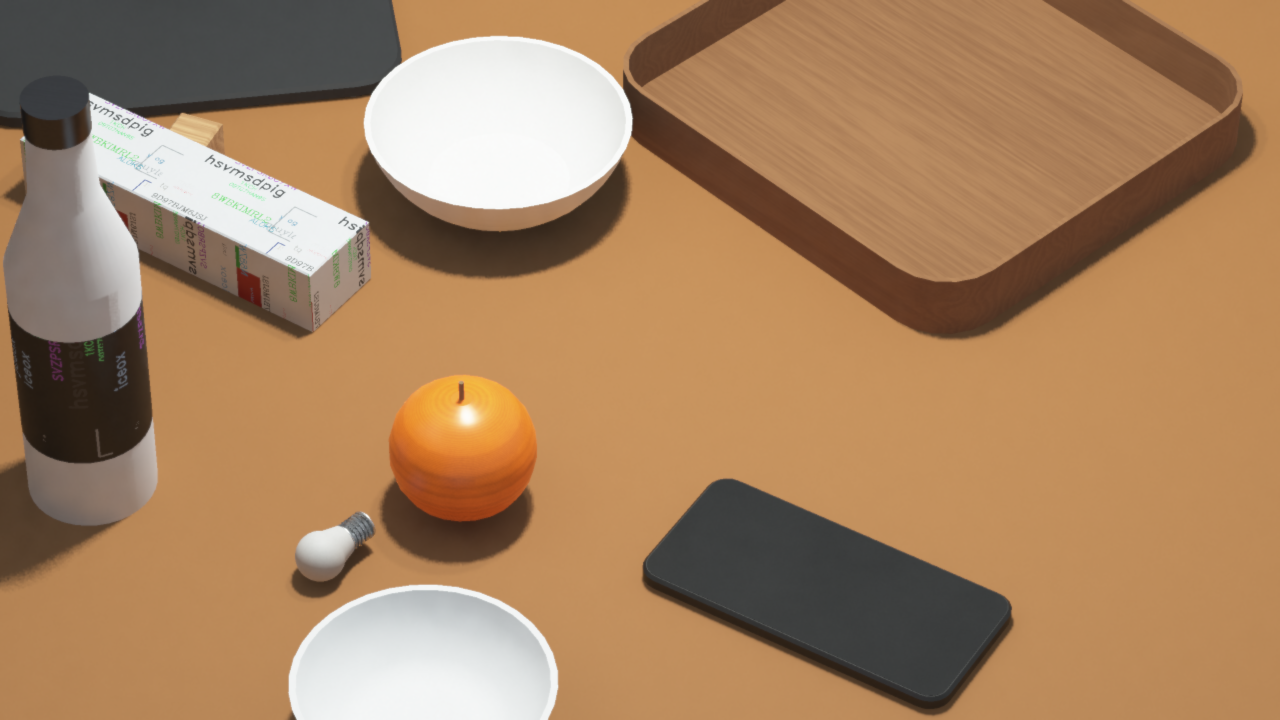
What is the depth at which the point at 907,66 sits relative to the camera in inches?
92.02

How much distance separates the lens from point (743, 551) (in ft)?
6.801

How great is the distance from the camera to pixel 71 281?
1.994 meters

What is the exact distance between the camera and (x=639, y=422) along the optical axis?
2.146 m

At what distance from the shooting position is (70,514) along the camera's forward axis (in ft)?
6.854

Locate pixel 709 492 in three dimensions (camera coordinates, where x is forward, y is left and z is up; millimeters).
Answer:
(2101, -32, -61)

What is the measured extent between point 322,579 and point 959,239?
386 mm

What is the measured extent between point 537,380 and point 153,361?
0.184m

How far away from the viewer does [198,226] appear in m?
2.193

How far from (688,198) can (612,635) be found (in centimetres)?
30.2

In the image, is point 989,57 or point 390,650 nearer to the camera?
point 390,650

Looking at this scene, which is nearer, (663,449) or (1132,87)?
(663,449)

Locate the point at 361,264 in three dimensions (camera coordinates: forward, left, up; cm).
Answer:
(220.4, 13.5, 4.6)

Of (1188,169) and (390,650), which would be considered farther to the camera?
(1188,169)

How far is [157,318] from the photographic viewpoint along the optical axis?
2196 millimetres

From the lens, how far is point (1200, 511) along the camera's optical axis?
2.106m

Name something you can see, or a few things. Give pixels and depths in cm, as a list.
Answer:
- bulb (332, 547): 205.5 cm
- box (227, 219): 219.3 cm

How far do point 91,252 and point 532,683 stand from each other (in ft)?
0.888
